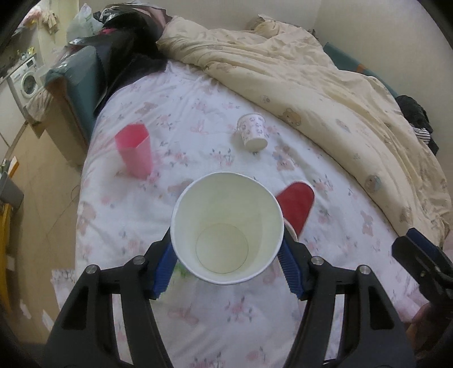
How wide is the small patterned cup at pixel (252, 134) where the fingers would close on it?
Probably around 0.058m.
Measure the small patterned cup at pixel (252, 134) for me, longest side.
0.091m end to end.
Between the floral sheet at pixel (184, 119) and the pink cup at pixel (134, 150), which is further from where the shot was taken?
The floral sheet is farther.
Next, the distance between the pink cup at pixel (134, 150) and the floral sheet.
Around 0.203m, point to point.
